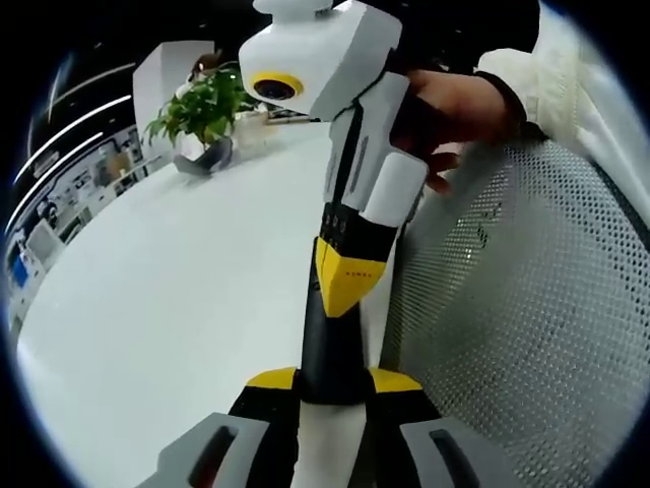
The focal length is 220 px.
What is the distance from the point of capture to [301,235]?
23.6 centimetres

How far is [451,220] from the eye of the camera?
14.9 cm

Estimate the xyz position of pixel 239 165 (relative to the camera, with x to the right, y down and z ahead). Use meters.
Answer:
(-0.256, -0.254, 0.486)

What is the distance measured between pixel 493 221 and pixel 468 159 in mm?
64

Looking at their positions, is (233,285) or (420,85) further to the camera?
(233,285)

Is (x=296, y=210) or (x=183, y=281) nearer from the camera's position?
(x=183, y=281)

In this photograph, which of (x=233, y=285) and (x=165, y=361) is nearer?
(x=165, y=361)

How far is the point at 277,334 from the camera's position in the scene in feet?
0.479

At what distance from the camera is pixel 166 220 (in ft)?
0.957

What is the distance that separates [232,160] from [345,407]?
0.626 metres

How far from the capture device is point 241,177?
15.96 inches

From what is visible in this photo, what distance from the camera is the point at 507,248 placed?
0.093 m

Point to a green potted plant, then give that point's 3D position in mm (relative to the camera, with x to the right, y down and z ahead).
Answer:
(203, 114), at (-358, -397, 395)

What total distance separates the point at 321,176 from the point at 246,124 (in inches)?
12.56

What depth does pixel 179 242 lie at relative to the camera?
0.778 feet

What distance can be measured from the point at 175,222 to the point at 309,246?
25.4cm

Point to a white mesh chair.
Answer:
(528, 305)

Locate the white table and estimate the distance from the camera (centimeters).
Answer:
(173,315), 15.2 centimeters

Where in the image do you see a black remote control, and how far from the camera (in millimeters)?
(327, 346), 114 millimeters

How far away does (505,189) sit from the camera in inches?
3.89

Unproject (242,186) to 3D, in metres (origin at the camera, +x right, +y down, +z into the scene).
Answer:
(-0.178, -0.142, 0.362)
